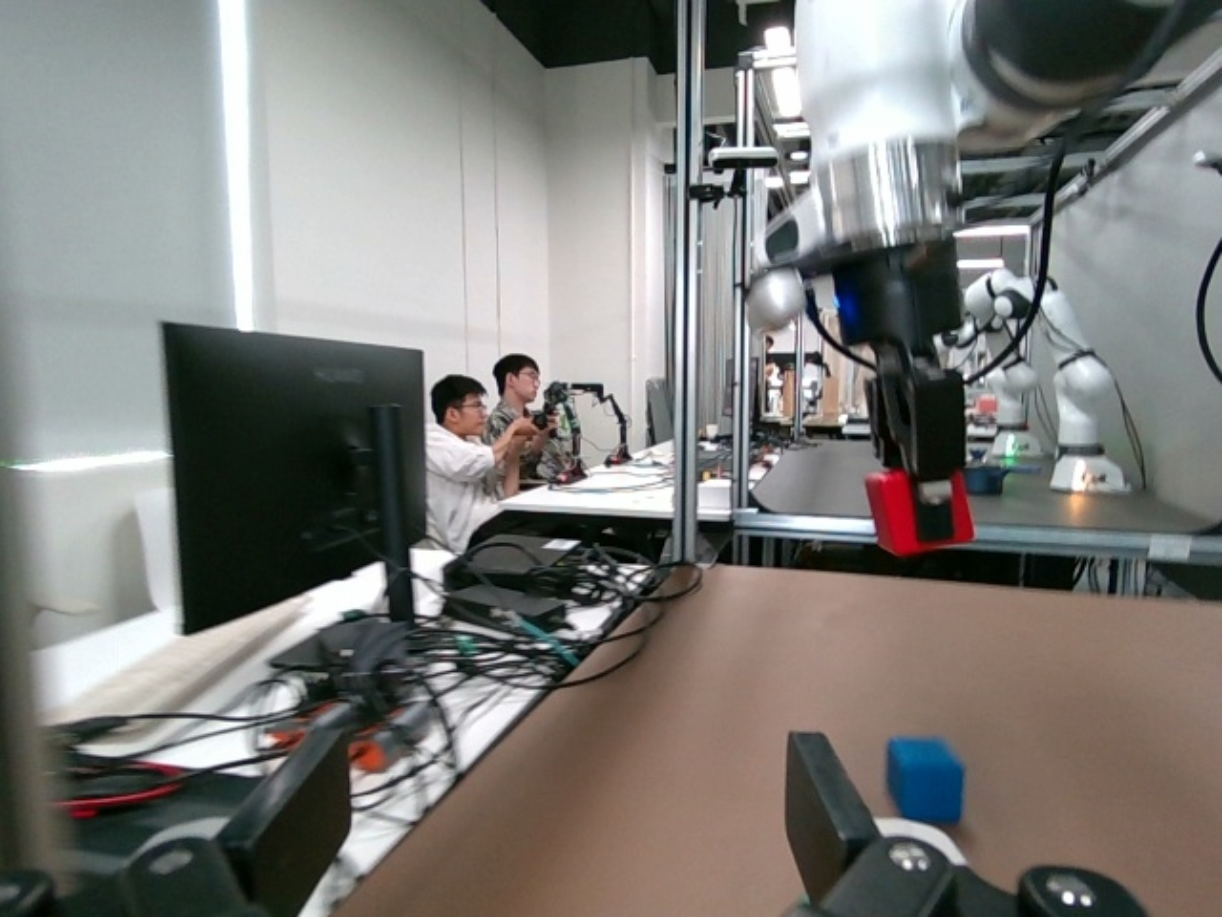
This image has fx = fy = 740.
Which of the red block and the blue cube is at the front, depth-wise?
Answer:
It looks like the red block is nearer.
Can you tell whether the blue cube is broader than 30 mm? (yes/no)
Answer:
yes
